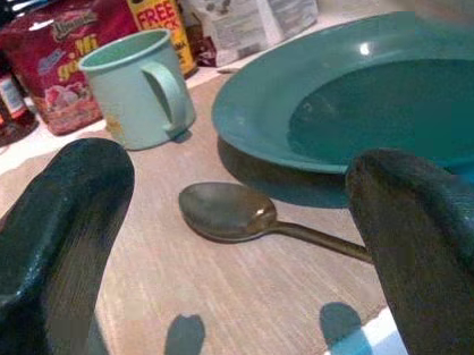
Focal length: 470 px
**Taking the pale green mug at (133, 74) as the fixed target, in which direction, right or left, must the spoon at (226, 211) travel within the frame?**
left

**which way does the pale green mug at (133, 74) need to move to get to the teal plate at (335, 103)? left or right?**
right

**Does the spoon at (226, 211) need to move down or up in the image so that it reaches the pale green mug at (133, 74)?**
up

**Is the pale green mug at (133, 74) too wide for the fingers, given they open to 90 mm?**
no

**To drag the teal plate at (335, 103) across to the spoon at (226, 211), does it go up or down in the image?**
down

